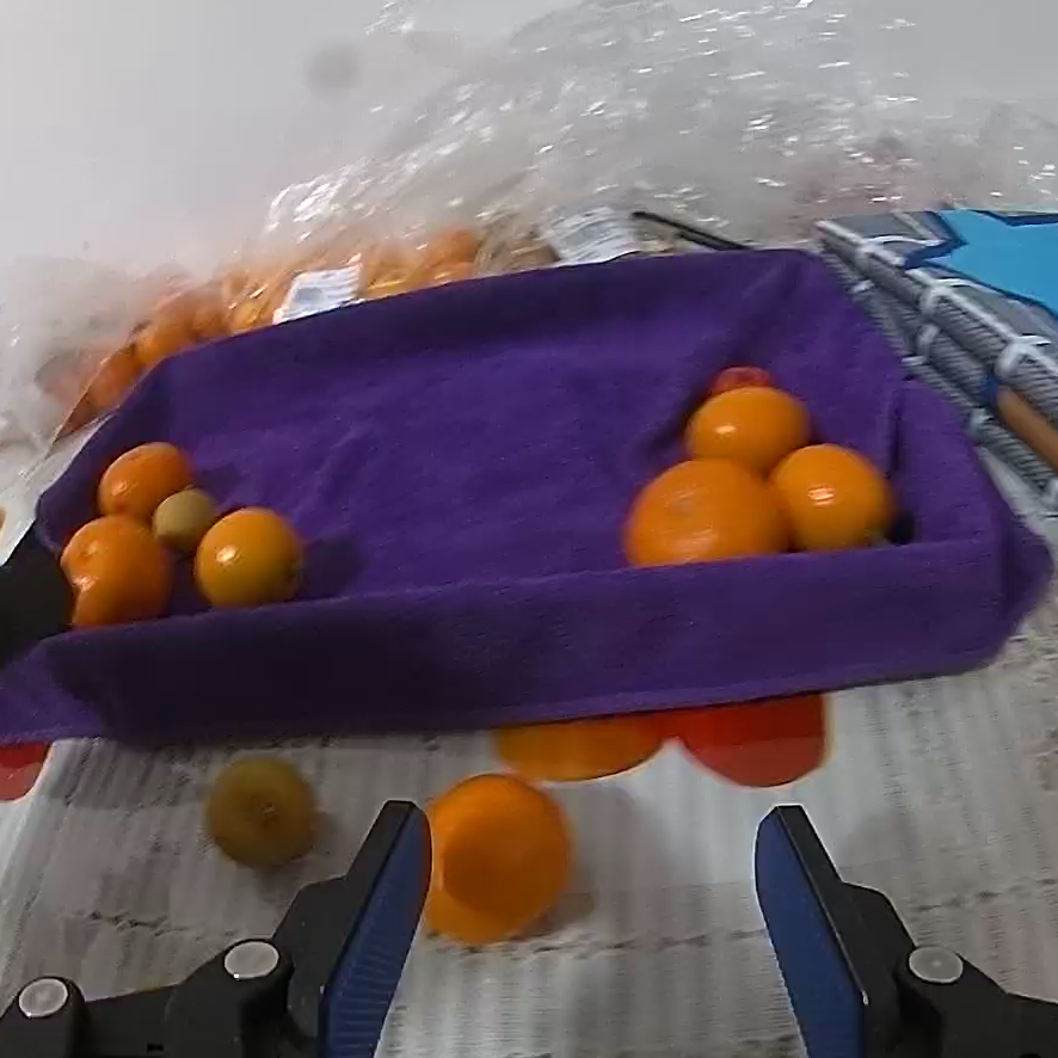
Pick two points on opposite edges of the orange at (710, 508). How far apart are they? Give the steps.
True span ~ 3.9 cm
Edge pixels: (628, 516), (779, 503)
Apparent span = sqrt((779 - 628)**2 + (516 - 503)**2) = 152 px
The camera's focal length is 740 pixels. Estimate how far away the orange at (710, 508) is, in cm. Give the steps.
Depth = focal length * true span / apparent span = 740 * 3.9 / 152 = 19.0 cm
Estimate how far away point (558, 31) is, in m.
0.333
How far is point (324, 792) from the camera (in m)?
0.177
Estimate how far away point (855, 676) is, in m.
0.170
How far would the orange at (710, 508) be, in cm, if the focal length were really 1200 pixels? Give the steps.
Depth = focal length * true span / apparent span = 1200 * 3.9 / 152 = 30.8 cm
